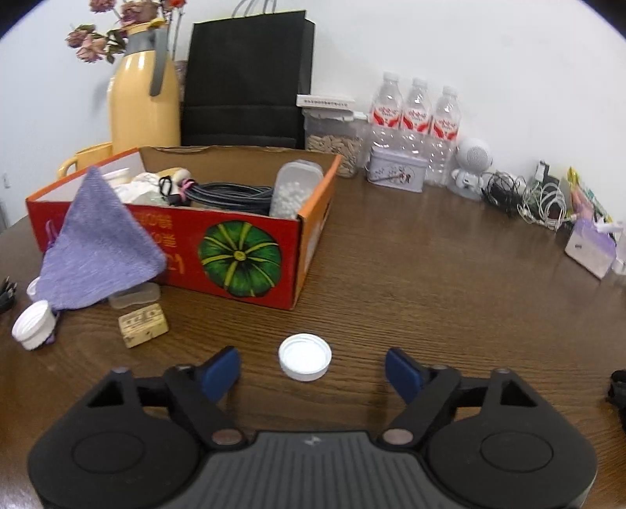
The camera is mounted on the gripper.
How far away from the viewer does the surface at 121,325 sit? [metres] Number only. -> 0.159
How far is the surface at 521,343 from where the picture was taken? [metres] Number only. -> 0.196
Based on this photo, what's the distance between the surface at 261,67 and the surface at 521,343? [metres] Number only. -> 0.576
